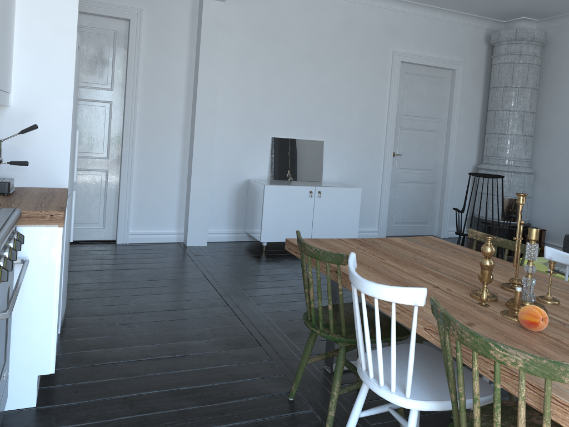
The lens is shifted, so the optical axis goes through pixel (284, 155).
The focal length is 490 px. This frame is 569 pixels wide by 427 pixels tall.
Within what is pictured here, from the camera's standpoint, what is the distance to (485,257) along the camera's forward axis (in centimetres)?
191

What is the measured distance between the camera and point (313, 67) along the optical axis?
19.5ft

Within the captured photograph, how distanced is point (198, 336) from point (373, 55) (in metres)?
4.35

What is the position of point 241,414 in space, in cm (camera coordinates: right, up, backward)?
(-20, -119, -224)

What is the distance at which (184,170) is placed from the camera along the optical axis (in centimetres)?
542

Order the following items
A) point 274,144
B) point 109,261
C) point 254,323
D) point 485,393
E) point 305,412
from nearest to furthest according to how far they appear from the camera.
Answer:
point 485,393 → point 305,412 → point 254,323 → point 109,261 → point 274,144

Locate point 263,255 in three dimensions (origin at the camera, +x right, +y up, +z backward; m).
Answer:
(-0.23, -1.06, -5.15)

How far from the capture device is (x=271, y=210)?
5249 mm

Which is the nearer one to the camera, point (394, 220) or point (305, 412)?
point (305, 412)

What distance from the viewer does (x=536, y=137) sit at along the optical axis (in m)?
6.76

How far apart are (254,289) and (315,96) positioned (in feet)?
9.02

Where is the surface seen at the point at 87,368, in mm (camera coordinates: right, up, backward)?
(-1026, -1110, -2549)

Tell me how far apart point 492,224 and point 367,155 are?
1.70 metres

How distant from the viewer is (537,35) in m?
6.39

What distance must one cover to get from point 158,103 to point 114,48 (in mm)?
712

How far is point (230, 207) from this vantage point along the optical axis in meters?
5.65

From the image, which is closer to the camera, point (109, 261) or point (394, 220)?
point (109, 261)

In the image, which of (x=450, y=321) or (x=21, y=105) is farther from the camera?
(x=21, y=105)

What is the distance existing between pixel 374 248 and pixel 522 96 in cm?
482

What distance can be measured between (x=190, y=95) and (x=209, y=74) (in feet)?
1.12

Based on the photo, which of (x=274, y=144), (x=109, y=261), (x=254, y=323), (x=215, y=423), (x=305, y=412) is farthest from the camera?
(x=274, y=144)

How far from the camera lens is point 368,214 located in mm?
6392

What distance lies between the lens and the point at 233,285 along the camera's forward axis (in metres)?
4.07
